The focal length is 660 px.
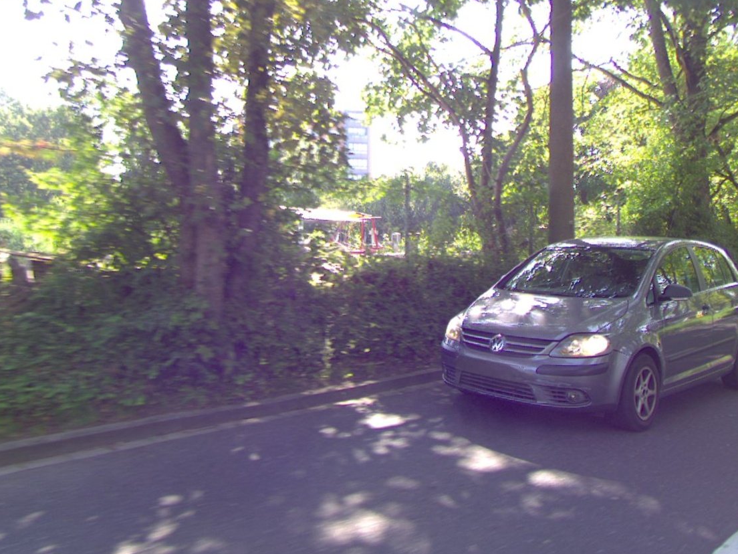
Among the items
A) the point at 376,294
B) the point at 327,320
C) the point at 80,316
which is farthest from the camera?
the point at 376,294

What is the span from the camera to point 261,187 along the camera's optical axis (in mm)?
6664

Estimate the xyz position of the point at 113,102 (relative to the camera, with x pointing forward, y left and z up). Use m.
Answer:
(6.54, 2.62, 1.72)

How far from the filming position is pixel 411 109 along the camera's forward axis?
13.6 meters

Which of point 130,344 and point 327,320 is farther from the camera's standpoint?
point 327,320

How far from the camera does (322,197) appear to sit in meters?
8.30

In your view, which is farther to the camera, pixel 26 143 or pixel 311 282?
pixel 311 282

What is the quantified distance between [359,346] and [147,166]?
317 centimetres

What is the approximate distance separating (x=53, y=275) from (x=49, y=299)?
0.22 metres

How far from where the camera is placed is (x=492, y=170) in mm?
11669

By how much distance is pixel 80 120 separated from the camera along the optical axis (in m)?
5.07

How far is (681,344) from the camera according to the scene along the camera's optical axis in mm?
6036

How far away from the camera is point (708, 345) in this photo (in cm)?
648

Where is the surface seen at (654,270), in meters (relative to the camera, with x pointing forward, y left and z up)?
(6.13, -2.50, 0.06)

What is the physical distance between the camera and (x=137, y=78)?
547 centimetres

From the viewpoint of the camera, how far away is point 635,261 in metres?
8.34

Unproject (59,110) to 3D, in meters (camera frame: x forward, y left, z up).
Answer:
(4.93, 2.41, 1.25)

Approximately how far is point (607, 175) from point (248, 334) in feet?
46.7

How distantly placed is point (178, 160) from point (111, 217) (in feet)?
3.77

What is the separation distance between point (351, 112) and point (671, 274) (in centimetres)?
382

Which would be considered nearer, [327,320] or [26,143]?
[26,143]

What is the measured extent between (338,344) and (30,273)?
3.18 m

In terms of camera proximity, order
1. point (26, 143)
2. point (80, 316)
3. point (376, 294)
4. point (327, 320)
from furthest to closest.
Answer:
point (376, 294), point (327, 320), point (80, 316), point (26, 143)
